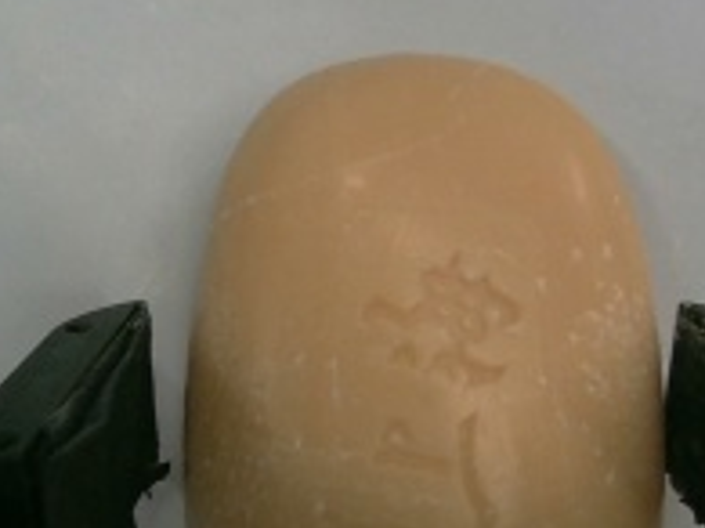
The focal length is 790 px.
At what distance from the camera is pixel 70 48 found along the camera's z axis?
12.5 centimetres

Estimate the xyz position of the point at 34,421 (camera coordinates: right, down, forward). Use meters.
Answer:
(-0.027, 0.014, 0.066)

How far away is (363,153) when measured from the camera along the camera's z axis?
84 mm

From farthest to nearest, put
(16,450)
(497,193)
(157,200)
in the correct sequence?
(157,200) > (497,193) > (16,450)

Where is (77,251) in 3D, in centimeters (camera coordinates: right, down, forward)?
(-4.1, -0.2, 11.7)

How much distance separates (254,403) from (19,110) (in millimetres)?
72

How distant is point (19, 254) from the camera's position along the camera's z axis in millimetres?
117

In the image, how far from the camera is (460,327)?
0.08 meters

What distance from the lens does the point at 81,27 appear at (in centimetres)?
12.6

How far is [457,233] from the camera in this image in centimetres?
8.0

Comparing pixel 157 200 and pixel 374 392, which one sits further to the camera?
pixel 157 200

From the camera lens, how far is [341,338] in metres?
0.08

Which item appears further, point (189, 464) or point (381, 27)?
point (381, 27)

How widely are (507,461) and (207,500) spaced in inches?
1.22

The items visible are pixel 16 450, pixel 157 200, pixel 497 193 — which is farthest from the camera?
pixel 157 200

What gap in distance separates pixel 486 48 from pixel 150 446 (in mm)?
80

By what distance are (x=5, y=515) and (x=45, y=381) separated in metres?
0.01

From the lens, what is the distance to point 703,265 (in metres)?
0.12

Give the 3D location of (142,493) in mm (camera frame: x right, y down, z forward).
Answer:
(-24, 26, 88)

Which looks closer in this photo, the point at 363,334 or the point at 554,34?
the point at 363,334

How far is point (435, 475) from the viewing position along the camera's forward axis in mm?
73

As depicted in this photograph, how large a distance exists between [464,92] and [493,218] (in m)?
0.02
